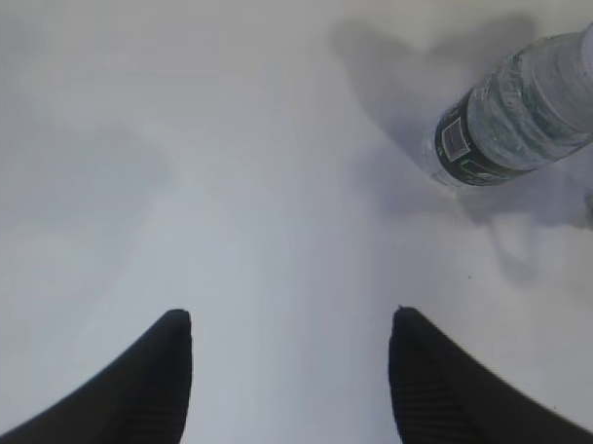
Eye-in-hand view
Operator: 12 in forward along the gripper axis — would that still leave it short of the bottle at x=525, y=117?
Robot: Nope.
Operator: Is the bottle at x=525, y=117 left or right of the robot hand?
Robot: Right.
Operator: In the gripper's frame, what's the up/down move from the current aim to the bottle at x=525, y=117? [inches]
Robot: Up 1.4 in.
